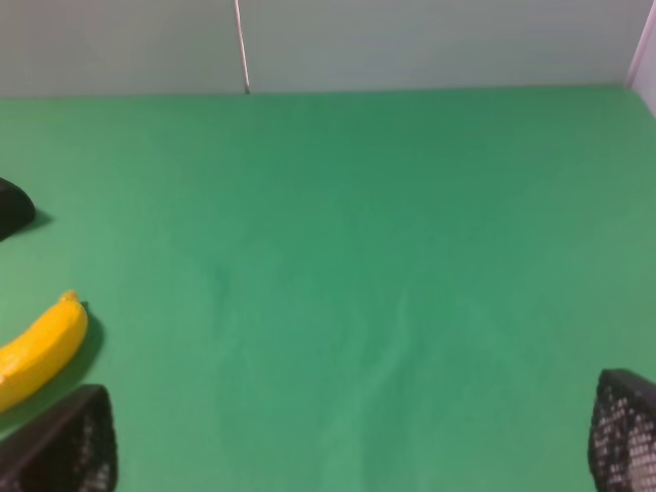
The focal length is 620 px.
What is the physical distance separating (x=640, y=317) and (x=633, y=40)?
0.360 meters

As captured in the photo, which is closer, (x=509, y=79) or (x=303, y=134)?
(x=303, y=134)

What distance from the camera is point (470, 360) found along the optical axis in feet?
1.451

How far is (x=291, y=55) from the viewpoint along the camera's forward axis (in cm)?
67.6

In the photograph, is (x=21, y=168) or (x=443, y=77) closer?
(x=21, y=168)

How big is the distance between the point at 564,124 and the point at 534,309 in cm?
26.3

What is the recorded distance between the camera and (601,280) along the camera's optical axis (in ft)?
1.636

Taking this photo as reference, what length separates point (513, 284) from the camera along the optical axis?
0.495m

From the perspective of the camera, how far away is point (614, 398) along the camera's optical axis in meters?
0.105

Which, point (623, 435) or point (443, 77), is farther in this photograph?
point (443, 77)

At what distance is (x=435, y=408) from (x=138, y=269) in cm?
25.9

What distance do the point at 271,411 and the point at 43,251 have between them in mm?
249

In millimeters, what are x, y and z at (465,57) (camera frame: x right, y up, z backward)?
(148, 207, -685)

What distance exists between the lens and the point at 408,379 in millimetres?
430

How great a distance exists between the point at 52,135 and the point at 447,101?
0.414 metres

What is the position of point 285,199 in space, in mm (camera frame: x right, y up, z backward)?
(-41, 44, -570)

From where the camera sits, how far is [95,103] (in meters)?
0.687

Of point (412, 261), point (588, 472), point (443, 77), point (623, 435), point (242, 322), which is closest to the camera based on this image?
point (623, 435)

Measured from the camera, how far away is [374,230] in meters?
0.541

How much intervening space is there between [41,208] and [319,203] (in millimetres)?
246

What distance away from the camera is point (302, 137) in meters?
0.639

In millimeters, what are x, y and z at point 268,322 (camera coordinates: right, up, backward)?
(-46, -56, -468)

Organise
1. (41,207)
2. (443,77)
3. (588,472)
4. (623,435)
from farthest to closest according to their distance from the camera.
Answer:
(443,77) → (41,207) → (588,472) → (623,435)
